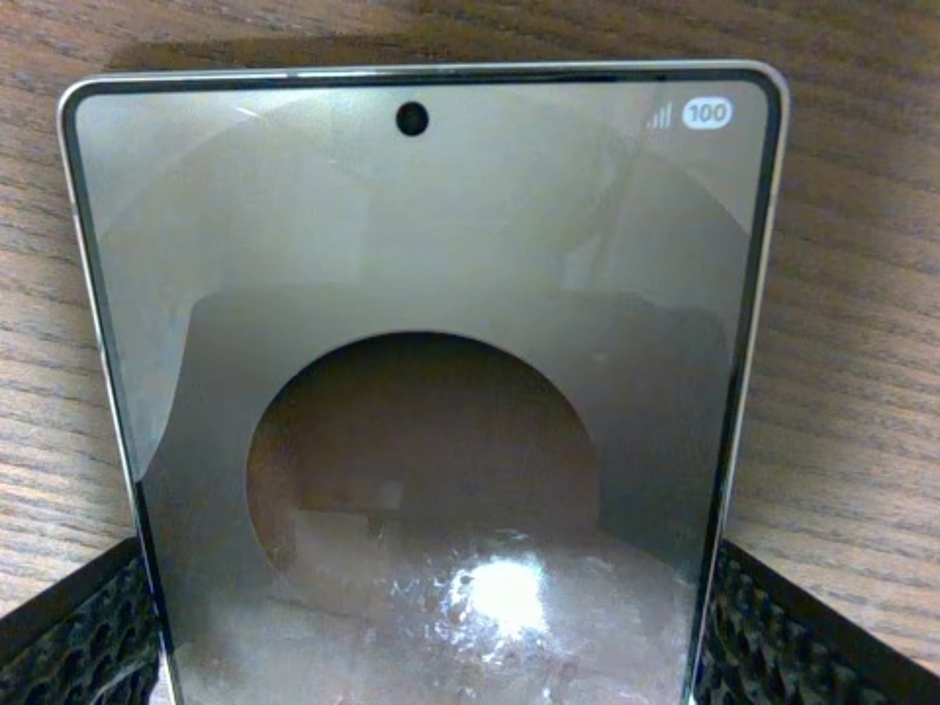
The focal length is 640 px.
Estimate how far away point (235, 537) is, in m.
0.090
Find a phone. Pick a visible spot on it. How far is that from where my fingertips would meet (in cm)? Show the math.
Where the fingertips would meet: pixel (421, 578), depth ≈ 9.5 cm
Phone: pixel (425, 257), depth ≈ 7.7 cm
Forward = object depth - fingertip depth = 7.7 - 9.5 = -1.8 cm
Right of the fingertips ≈ 0.1 cm
Down from the fingertips ≈ -4.5 cm
Straight-line distance = sqrt(forward^2 + right^2 + down^2) = sqrt((-1.8)^2 + 0.1^2 + (-4.5)^2) = 4.8 cm
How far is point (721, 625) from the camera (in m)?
0.089
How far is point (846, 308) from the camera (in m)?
0.083
